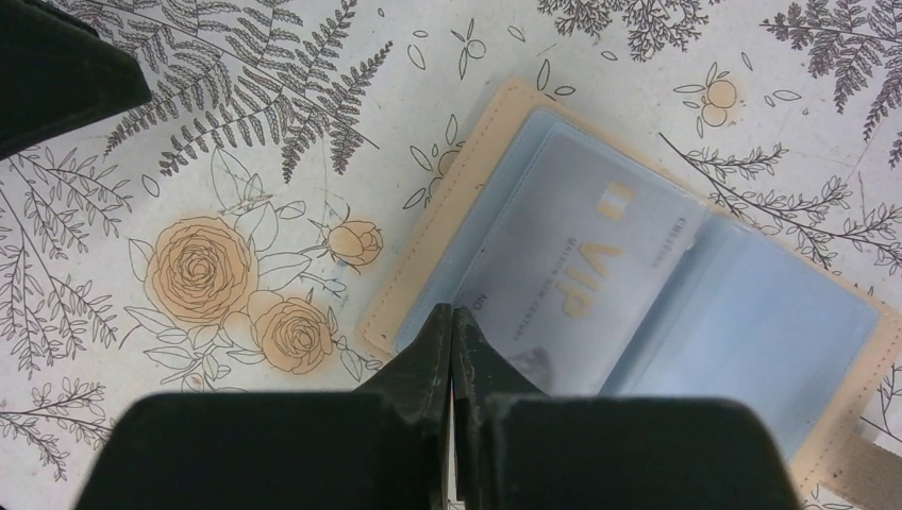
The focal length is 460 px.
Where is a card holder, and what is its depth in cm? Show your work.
Pixel: (634, 296)
Edges: (431, 203), (849, 444)
Size in pixels = √((849 − 431)² + (444 − 203)²) = 482 px
Physical size ≈ 16.7 cm
Distance = focal length × physical size ÷ size in pixels = 460 × 16.7 ÷ 482 = 15.9 cm
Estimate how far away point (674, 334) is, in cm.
15.4
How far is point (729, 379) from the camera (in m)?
0.154
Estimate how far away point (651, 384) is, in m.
0.155
